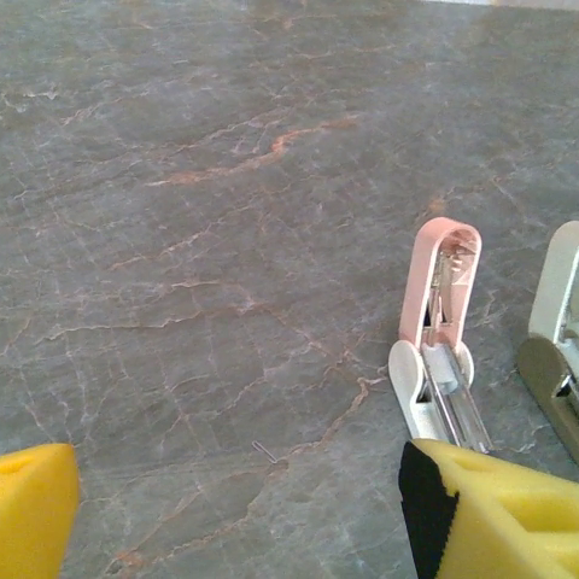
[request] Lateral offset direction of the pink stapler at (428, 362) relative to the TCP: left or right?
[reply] Right.
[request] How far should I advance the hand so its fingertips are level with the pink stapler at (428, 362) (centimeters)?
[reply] 10.5 centimeters.
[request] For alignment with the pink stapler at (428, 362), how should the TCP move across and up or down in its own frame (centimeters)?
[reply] Right: 8.4 centimeters and down: 4.7 centimeters.
